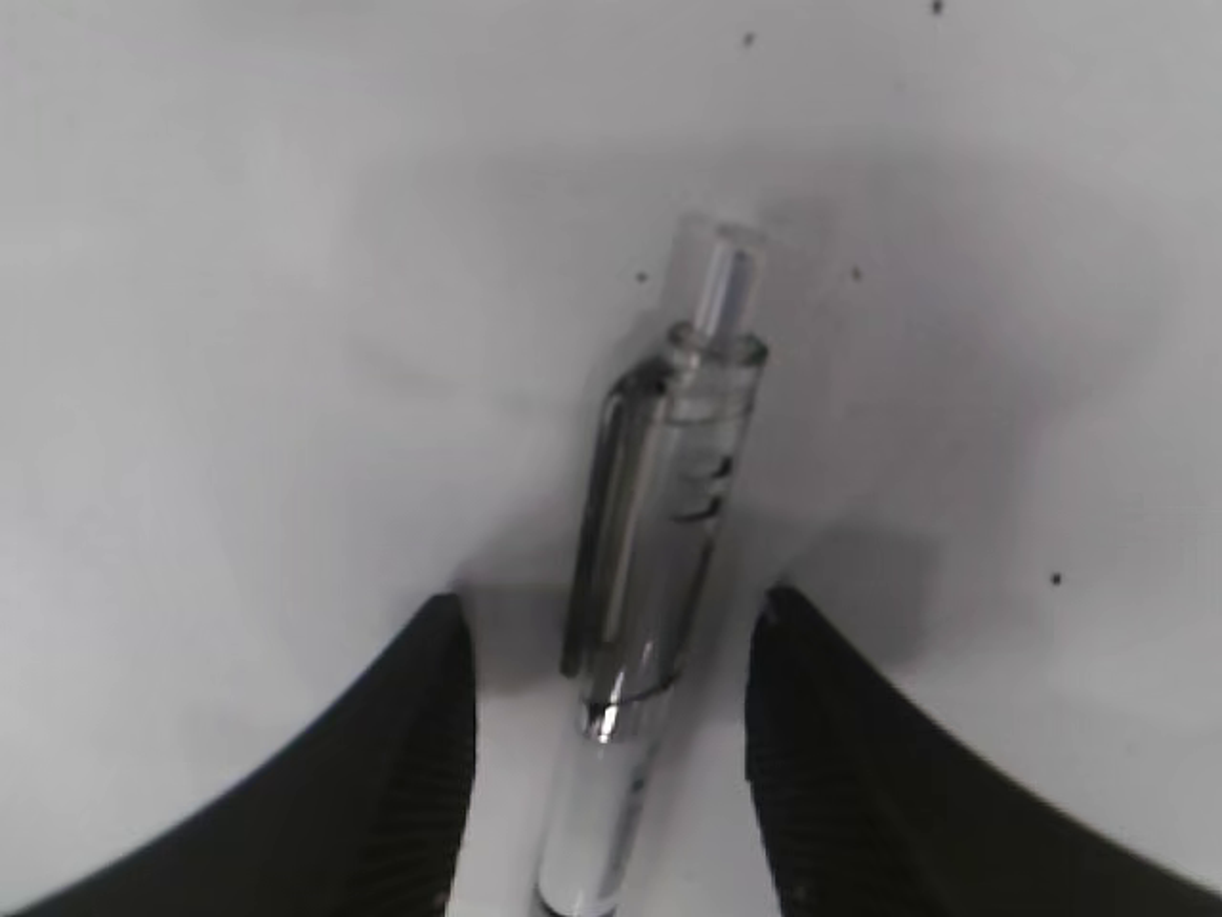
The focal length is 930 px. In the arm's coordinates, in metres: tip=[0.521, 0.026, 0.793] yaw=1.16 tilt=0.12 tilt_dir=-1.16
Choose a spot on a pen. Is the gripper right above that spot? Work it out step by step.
Pen: pixel (659, 574)
Going straight down, the gripper lands at: (606, 620)
Offset right in the image ≈ 0.007 m
Offset up in the image ≈ 0.016 m
Image right, in the arm's axes = (cos(yaw), sin(yaw)) = (cos(1.16), sin(1.16)) = (0.399, 0.917)
Image up, in the arm's axes = (-sin(yaw), cos(yaw)) = (-0.917, 0.399)
Move = offset right × image right + offset up × image up = 0.007 × (0.399, 0.917) + 0.016 × (-0.917, 0.399) = (-0.012, 0.013) m
Goal = tip + move = (0.521, 0.026) + (-0.012, 0.013) = (0.509, 0.039) m
Distance to move = √((-0.012)² + 0.013²) = 0.018 m
Lined up (within 0.02 m)? 0.018 < 0.02, so yes
